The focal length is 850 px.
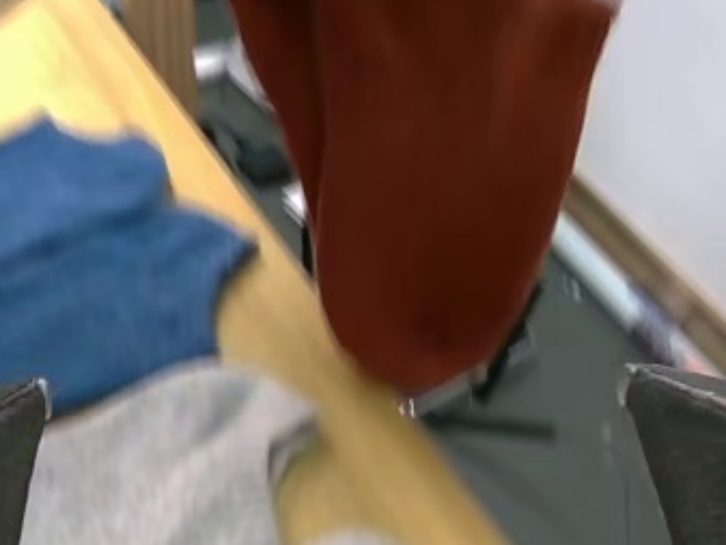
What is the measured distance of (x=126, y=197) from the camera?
399mm

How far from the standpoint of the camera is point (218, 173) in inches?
17.00

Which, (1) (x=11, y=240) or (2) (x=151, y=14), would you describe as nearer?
(1) (x=11, y=240)

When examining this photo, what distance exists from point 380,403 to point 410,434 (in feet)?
0.059

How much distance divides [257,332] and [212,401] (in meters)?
0.045

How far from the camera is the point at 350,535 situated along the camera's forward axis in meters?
0.280

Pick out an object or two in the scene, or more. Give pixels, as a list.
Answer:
- rust red socks [427,119]

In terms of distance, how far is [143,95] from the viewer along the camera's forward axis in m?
0.478

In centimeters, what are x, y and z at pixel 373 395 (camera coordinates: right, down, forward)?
(0.4, 4.9, 33.8)

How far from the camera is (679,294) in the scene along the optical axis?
1.230 m

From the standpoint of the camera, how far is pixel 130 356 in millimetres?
334

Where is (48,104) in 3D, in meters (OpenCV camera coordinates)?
(-0.178, -0.096, 0.465)

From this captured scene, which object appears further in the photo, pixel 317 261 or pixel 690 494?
pixel 317 261

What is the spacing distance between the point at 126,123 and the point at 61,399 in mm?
194

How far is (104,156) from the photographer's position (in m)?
0.419

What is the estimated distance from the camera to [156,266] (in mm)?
371

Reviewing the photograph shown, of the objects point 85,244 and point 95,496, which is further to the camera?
point 85,244

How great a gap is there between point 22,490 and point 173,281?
0.921 feet
